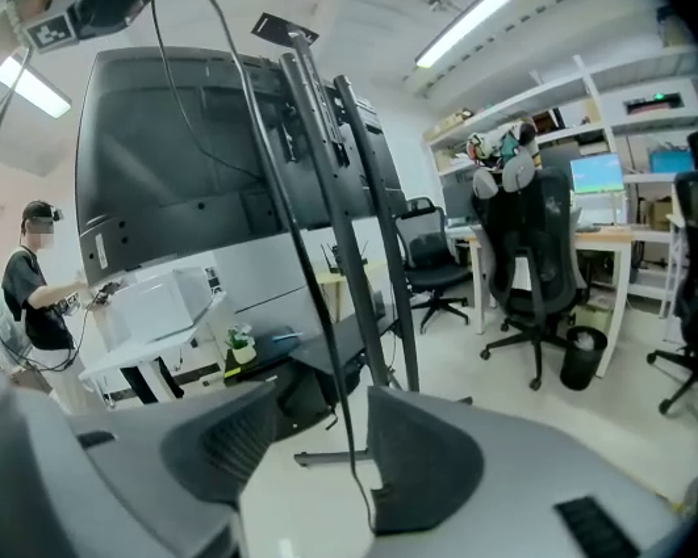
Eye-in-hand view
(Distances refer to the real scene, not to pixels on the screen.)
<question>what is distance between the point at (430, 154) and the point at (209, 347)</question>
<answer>Around 11.1 feet.</answer>
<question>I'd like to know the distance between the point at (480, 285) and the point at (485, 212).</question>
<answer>Around 1.9 feet.</answer>
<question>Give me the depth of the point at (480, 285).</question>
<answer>Around 4.3 feet.</answer>
